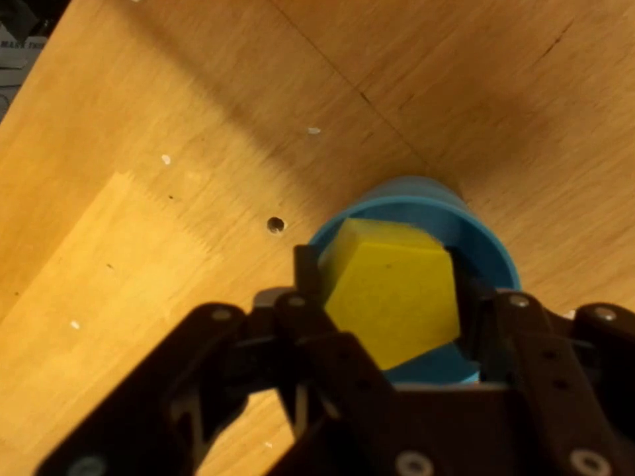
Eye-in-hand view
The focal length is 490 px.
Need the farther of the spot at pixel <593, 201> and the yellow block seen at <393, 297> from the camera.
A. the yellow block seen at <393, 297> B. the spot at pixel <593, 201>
B. the spot at pixel <593, 201>
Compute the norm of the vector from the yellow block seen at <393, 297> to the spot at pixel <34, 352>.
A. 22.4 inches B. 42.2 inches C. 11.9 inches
C. 11.9 inches
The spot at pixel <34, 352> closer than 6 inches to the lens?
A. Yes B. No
B. No
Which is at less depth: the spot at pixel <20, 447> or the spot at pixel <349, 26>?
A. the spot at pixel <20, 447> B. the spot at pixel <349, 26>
B. the spot at pixel <349, 26>
